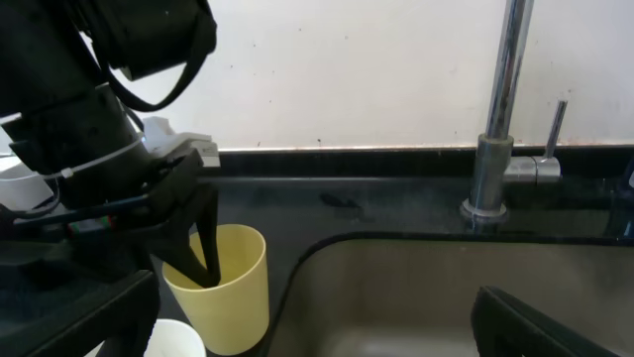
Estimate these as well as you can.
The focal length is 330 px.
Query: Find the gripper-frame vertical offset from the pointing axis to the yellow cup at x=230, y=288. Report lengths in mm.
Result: The TCP, moving up or down in the tool frame to center on the yellow cup at x=230, y=288, needs to go 89 mm down.
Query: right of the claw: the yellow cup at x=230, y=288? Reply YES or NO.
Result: NO
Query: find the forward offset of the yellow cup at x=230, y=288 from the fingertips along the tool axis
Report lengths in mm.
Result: The approach-axis offset between the TCP and the yellow cup at x=230, y=288 is 86 mm.
